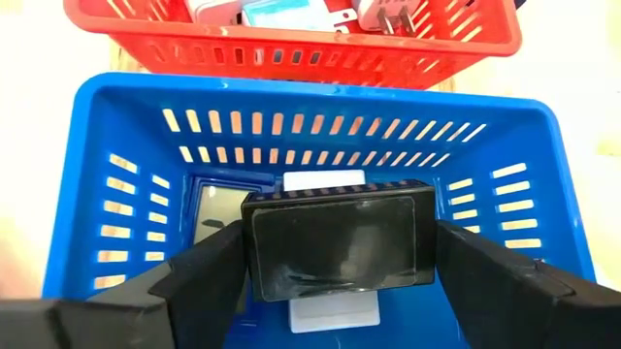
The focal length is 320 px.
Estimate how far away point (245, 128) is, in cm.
11.0
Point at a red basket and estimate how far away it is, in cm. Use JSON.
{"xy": [292, 44], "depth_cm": 10.3}
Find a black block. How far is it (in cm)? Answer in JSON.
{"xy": [340, 237], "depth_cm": 10.4}
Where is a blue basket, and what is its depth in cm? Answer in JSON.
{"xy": [108, 165], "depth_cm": 8.9}
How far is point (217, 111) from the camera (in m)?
0.10
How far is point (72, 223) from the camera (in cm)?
7.7
